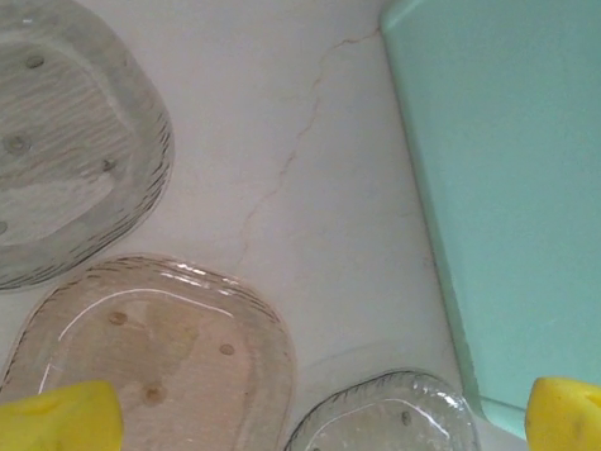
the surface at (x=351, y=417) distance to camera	31cm
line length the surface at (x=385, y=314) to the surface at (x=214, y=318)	11cm
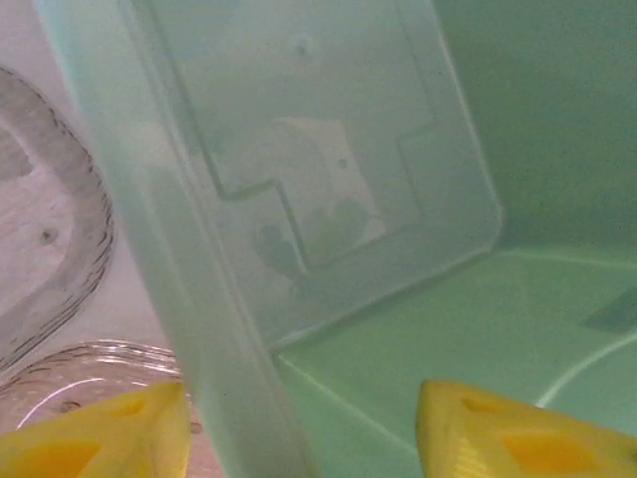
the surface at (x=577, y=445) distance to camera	7cm
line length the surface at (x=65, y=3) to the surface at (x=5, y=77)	20cm
